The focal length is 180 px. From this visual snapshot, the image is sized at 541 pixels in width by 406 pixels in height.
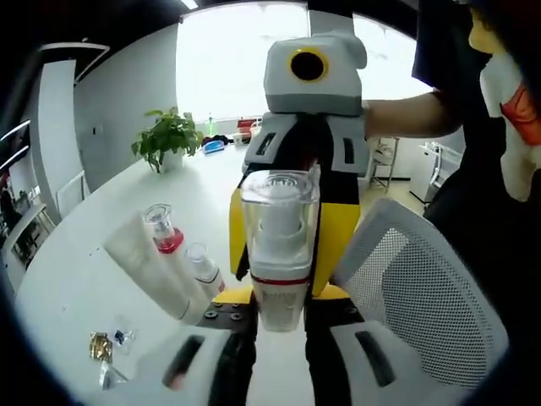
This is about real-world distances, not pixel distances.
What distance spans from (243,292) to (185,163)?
98.3cm

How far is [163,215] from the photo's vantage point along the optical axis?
0.183 m

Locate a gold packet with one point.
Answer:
[100,345]

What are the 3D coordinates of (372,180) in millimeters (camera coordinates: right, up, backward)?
(1536, 341, -2495)

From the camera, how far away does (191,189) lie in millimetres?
607

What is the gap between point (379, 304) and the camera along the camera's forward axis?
0.209 metres

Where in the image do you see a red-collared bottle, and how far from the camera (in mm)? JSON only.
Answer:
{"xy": [160, 228], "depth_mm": 178}

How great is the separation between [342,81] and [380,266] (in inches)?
9.82

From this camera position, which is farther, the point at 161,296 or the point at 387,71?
the point at 387,71

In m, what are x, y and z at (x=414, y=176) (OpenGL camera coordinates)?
(2.144, 0.397, -2.094)

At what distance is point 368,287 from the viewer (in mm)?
235

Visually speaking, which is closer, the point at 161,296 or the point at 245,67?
the point at 161,296

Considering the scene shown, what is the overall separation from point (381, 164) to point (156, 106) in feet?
10.301

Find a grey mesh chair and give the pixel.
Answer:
[423,295]

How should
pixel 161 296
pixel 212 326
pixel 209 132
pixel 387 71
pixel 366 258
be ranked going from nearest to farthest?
pixel 212 326, pixel 161 296, pixel 366 258, pixel 209 132, pixel 387 71

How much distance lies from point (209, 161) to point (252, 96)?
155.0 cm

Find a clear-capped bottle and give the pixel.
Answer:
(279,244)

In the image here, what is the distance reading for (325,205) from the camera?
0.308 feet

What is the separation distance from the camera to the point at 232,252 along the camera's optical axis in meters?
0.092

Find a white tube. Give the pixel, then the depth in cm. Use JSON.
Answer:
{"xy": [175, 282], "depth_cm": 18.4}

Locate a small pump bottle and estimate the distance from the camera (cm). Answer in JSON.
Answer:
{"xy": [203, 269], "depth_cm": 18.6}

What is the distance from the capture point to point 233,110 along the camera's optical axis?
205.4 centimetres

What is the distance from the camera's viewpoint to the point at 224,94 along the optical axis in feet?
6.322
